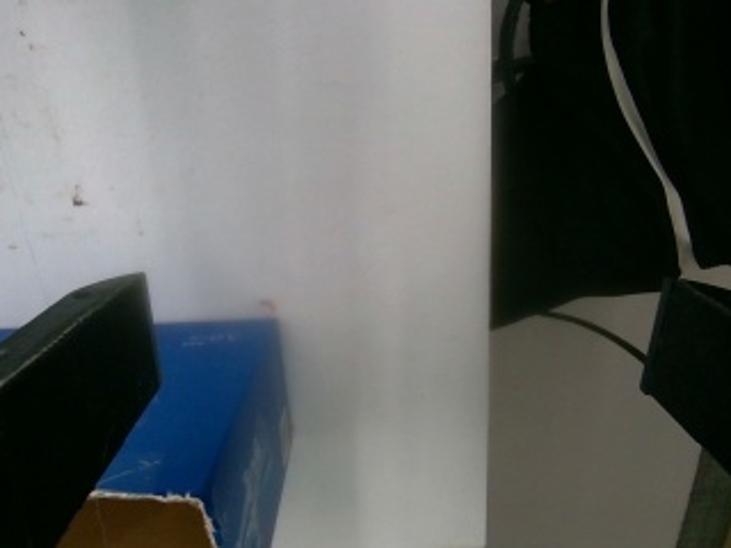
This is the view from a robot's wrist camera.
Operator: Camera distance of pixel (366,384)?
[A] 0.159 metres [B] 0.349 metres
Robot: [B] 0.349 metres
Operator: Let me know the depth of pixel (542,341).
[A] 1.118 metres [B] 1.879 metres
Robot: [A] 1.118 metres
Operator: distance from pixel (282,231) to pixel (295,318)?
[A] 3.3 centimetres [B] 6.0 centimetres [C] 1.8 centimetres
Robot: [B] 6.0 centimetres
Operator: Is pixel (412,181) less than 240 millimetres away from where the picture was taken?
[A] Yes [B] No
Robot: [B] No
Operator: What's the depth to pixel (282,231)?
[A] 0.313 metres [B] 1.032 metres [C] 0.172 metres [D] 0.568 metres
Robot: [A] 0.313 metres
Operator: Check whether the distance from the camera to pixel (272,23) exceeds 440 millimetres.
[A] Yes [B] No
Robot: [B] No
